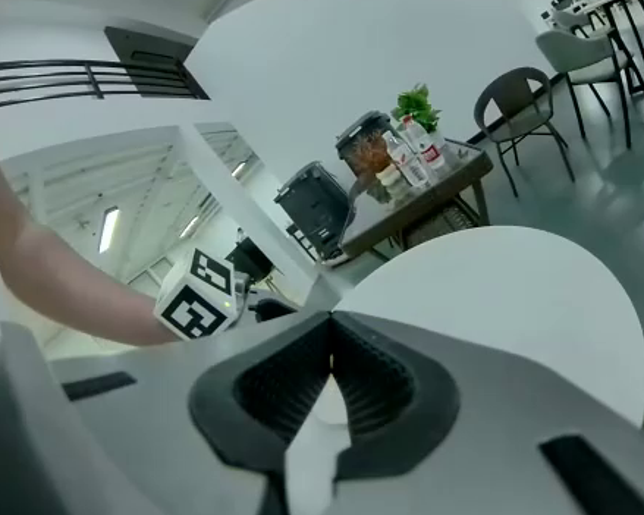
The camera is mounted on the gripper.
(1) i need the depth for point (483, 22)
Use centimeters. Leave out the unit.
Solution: 119.1
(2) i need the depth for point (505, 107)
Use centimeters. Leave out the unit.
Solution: 100.3
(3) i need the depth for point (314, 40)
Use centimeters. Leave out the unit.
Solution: 183.5
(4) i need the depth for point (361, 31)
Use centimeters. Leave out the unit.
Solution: 164.9
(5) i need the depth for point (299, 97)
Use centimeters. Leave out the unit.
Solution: 228.1
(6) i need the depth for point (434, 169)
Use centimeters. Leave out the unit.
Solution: 72.9
